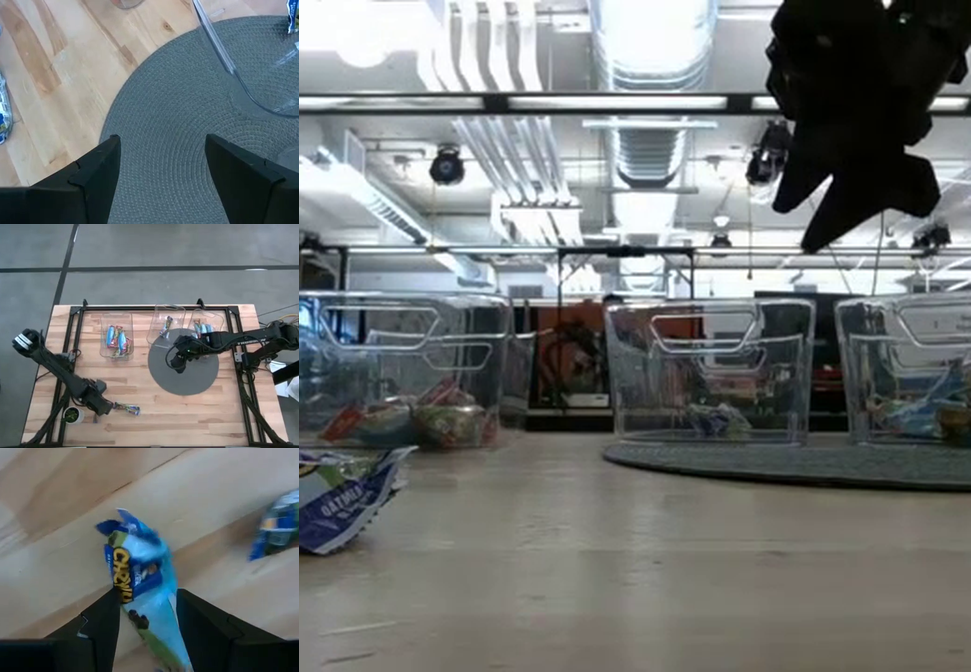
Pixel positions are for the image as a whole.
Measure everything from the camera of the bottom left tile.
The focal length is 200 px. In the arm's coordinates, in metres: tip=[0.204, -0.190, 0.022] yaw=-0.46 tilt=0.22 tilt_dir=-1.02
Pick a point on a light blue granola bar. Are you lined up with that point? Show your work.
Light blue granola bar: at (141, 572)
Spot straight below the gripper: (147, 593)
Gap right in the picture ≈ -0.004 m
Gap up in the picture ≈ 0.014 m
Picture right, in the arm's axes = (cos(yaw), sin(yaw)) = (cos(-0.46), sin(-0.46)) = (0.896, -0.444)
Picture up, in the arm's axes = (-sin(yaw), cos(yaw)) = (0.444, 0.896)
Move = gap right · picture right + gap up · picture up = -0.004 · (0.896, -0.444) + 0.014 · (0.444, 0.896) = (0.003, 0.014) m
Target = tip + move = (0.204, -0.190) + (0.003, 0.014) = (0.207, -0.176) m
Distance to move = √(0.003² + 0.014²) = 0.014 m
Lined up (within 0.02 m)? 0.014 < 0.02, so yes
